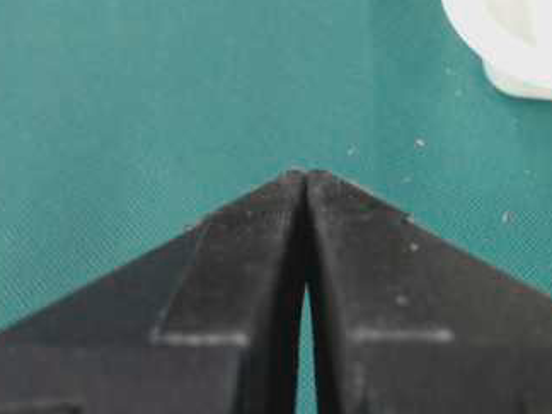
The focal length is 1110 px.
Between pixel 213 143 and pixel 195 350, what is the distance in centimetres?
22.8

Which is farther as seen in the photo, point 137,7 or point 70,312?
point 137,7

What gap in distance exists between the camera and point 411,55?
0.33 metres

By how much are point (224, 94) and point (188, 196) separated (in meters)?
0.04

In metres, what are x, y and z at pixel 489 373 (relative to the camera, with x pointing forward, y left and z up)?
(0.080, -0.015, -0.012)

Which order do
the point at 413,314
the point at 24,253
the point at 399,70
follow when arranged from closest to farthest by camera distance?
the point at 413,314 → the point at 24,253 → the point at 399,70

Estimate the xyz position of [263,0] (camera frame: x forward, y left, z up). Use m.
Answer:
(0.338, 0.004, 0.063)

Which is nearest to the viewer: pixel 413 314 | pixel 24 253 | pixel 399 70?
pixel 413 314

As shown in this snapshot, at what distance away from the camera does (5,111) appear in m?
0.31

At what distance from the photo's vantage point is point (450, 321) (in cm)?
9.0

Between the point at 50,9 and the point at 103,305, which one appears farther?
the point at 50,9

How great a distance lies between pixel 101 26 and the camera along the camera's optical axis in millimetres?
328

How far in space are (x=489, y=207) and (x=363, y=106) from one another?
47mm

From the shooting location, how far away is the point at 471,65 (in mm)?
331

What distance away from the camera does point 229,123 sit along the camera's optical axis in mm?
313

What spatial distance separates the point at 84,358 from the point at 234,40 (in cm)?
25.5

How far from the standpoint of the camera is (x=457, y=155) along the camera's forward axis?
0.31 m

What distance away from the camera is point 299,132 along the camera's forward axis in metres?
0.31

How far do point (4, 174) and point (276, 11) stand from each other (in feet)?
0.32

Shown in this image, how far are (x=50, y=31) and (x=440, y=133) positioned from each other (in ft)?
0.39

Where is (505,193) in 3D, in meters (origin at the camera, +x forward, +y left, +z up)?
(0.308, -0.064, 0.004)

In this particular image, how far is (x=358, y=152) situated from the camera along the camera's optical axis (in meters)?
0.31
